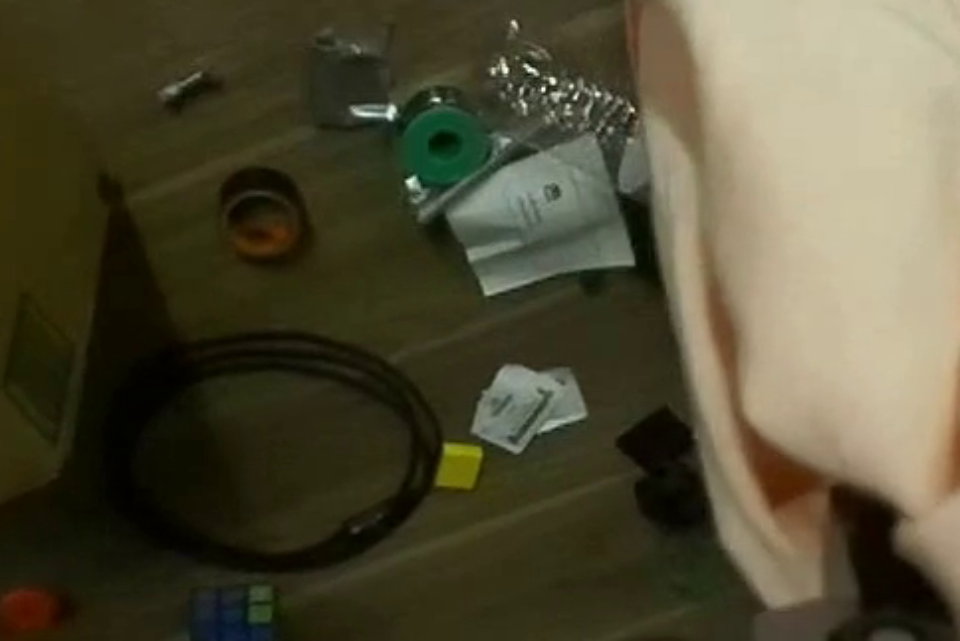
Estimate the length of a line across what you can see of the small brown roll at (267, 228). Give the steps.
True size ≈ 6.3 cm
Endpoints: (250, 165), (278, 264)
Size in pixels = sqrt((278 - 250)^2 + (264 - 165)^2) = 103 px
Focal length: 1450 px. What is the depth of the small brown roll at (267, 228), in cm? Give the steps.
Depth = focal length * true size / size in pixels = 1450 * 6.3 / 103 = 88.7 cm
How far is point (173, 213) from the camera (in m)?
0.869
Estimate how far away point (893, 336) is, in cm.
14.8
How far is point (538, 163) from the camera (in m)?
0.877
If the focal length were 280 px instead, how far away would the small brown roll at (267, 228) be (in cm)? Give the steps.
Depth = focal length * true size / size in pixels = 280 * 6.3 / 103 = 17.1 cm
